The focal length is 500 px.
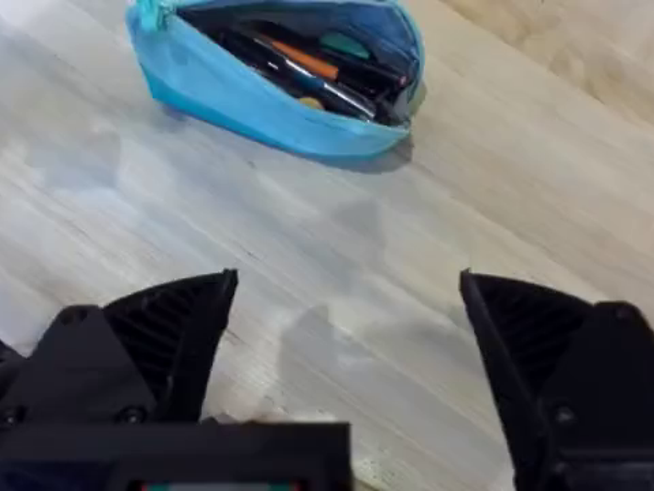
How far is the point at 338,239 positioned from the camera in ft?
1.370

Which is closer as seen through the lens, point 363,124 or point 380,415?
point 363,124

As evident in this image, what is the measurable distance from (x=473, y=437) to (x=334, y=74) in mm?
310

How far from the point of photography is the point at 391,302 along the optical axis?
410 mm

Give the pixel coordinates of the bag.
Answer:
[277, 75]

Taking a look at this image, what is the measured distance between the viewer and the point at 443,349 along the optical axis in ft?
1.325

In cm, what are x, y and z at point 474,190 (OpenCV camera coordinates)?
(12.4, -4.6, 41.4)

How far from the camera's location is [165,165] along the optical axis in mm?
432

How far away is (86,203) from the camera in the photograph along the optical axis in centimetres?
43.3

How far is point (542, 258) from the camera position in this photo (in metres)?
0.405

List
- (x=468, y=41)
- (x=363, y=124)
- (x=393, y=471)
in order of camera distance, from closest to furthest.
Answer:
(x=363, y=124) < (x=393, y=471) < (x=468, y=41)

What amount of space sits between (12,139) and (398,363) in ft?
1.260

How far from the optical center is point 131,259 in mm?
427

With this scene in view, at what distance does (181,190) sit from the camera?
42.9 cm

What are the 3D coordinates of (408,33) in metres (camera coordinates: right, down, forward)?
(0.057, -0.149, 0.347)

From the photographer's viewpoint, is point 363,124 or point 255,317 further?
point 255,317

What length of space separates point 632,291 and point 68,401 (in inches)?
16.47

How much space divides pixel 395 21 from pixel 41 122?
318 millimetres
